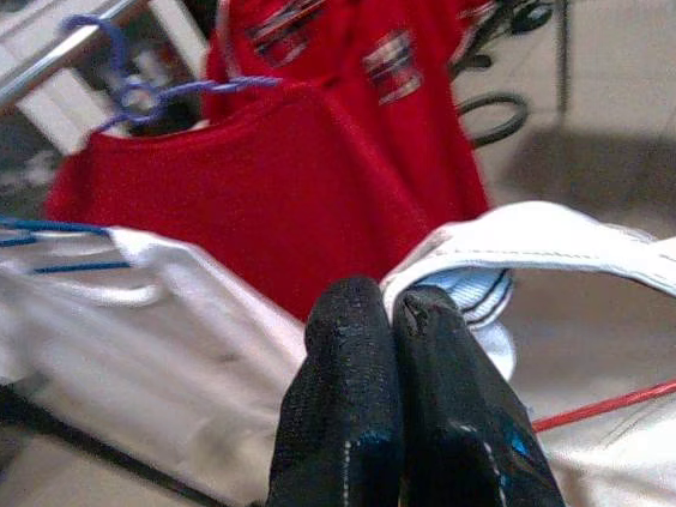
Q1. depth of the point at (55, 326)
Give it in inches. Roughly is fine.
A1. The depth is 18 in.

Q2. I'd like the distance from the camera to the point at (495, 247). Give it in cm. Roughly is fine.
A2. I'd say 10 cm.

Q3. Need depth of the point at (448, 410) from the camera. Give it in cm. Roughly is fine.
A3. Looks like 6 cm.

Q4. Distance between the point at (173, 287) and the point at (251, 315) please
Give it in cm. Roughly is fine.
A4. Roughly 7 cm in a straight line.

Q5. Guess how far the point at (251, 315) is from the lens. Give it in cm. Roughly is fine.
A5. About 41 cm.

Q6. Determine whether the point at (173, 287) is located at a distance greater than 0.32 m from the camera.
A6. Yes

